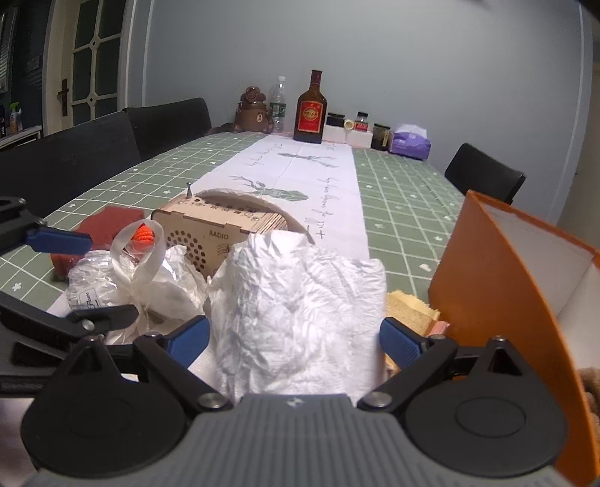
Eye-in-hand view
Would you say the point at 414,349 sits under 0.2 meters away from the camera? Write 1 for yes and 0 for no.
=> 1
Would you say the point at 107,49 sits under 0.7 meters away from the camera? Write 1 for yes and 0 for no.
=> 0
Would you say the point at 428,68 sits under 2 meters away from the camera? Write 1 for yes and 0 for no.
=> 1
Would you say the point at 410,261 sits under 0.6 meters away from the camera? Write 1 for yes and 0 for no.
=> 1
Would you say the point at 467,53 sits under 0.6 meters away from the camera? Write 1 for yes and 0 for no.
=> 0
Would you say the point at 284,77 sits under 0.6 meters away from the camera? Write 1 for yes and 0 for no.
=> 0
